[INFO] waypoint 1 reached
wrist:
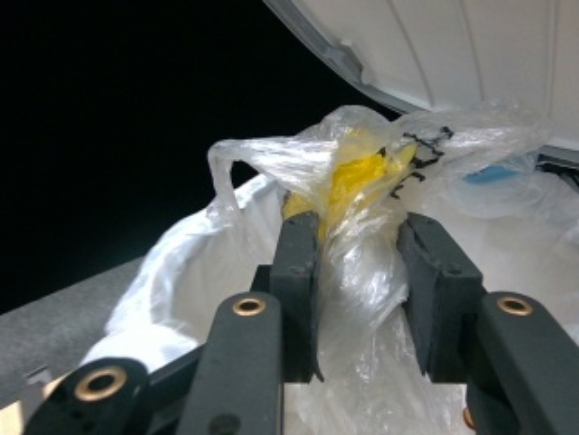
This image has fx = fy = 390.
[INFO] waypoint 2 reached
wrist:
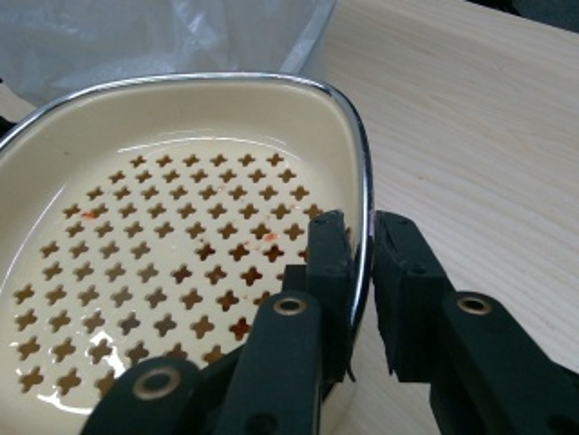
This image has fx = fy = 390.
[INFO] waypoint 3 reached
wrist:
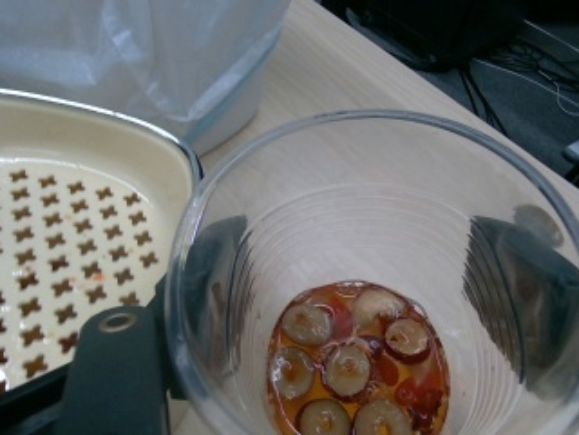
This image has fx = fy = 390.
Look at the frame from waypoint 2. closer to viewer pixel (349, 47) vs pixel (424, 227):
pixel (424, 227)
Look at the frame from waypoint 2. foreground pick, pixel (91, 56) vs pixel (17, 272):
pixel (17, 272)
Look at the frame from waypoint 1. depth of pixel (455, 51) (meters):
0.169
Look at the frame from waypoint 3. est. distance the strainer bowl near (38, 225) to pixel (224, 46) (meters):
0.152
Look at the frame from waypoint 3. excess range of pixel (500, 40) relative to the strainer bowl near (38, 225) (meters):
1.659
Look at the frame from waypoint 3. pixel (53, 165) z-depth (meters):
0.189
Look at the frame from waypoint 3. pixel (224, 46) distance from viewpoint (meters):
0.252
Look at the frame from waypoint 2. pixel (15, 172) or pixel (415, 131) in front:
pixel (15, 172)
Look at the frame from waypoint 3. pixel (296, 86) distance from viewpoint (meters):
0.427
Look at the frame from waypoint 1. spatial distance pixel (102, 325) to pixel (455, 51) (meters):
1.338
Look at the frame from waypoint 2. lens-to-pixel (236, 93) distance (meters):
0.178
